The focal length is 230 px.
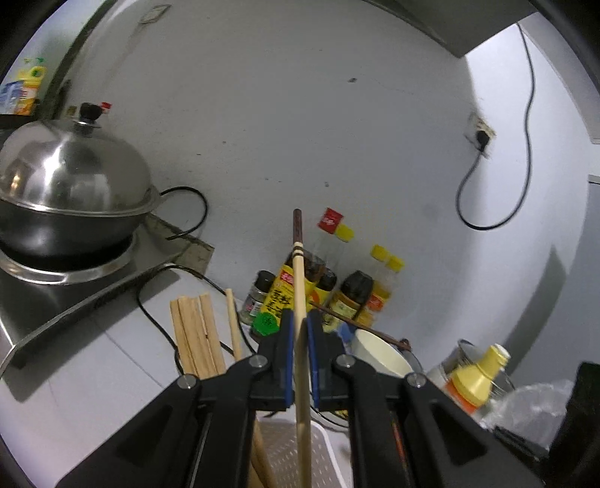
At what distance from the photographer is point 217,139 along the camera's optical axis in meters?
0.422

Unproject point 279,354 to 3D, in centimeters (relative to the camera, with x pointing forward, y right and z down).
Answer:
(8.5, -0.7, 3.9)

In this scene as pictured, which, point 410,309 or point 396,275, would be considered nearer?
point 396,275

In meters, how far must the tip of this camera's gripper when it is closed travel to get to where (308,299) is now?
0.250

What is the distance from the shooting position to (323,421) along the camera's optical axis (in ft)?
0.854

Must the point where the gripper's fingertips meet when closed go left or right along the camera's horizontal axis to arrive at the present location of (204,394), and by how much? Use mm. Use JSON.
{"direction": "left", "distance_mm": 31}

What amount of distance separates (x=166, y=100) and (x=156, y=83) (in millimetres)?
76

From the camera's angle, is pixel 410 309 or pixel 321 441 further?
pixel 410 309

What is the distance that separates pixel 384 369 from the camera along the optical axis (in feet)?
0.860

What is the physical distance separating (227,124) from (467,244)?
2.036 ft

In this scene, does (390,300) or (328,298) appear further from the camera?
(390,300)

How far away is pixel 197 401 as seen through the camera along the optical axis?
5.9 cm

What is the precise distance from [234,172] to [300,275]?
14.38 inches

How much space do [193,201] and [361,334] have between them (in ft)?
1.400

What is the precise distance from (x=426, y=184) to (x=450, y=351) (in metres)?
0.483

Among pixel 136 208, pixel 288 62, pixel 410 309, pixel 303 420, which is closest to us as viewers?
pixel 303 420

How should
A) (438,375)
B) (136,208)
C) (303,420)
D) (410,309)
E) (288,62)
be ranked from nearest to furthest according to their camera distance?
(303,420)
(136,208)
(438,375)
(288,62)
(410,309)

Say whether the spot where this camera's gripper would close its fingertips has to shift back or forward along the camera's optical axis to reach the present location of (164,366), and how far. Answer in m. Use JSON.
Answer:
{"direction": "forward", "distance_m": 0.115}

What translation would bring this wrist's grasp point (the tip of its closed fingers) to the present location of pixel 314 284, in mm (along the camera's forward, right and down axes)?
(234, 28, 10)

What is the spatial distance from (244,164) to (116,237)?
29.5cm

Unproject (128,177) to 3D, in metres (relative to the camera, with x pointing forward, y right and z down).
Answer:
(0.219, -0.212, -0.098)

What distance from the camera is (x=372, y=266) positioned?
0.423m

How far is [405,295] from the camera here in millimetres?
494

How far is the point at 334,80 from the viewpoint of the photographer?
379mm

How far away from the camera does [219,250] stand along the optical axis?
1.593 ft

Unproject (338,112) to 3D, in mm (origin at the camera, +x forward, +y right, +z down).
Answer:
(400, 85, -292)

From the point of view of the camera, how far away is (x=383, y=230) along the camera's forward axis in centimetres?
45.9
